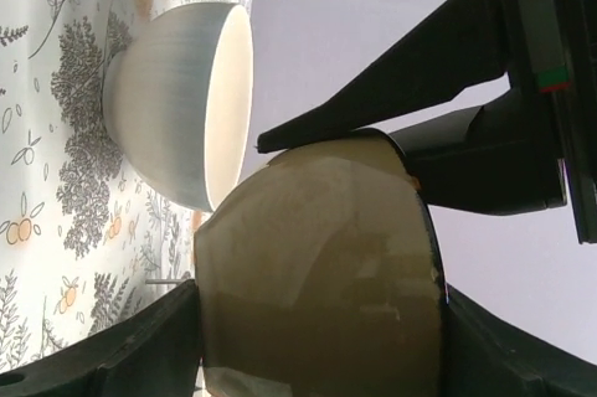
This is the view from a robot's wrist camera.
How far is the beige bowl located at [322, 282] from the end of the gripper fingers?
3.2cm.
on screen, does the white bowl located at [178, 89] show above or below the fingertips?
Above.
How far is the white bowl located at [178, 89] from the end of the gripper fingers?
12.8cm.
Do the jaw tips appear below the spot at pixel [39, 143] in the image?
Yes.
